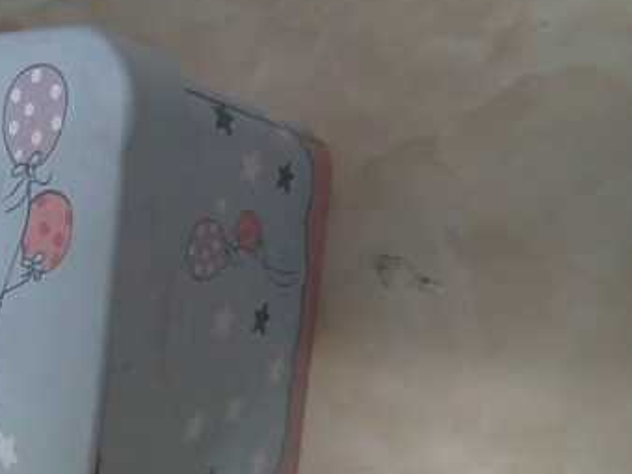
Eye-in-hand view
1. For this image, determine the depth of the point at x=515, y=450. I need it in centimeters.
approx. 15.2 centimeters
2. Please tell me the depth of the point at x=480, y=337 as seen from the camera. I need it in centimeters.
approx. 15.7 centimeters
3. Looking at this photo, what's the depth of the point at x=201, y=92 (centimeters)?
approx. 12.6 centimeters
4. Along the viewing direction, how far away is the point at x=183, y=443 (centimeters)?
approx. 12.8 centimeters
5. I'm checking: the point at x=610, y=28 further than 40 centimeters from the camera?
no
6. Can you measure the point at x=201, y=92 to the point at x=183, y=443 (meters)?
approx. 0.062 meters
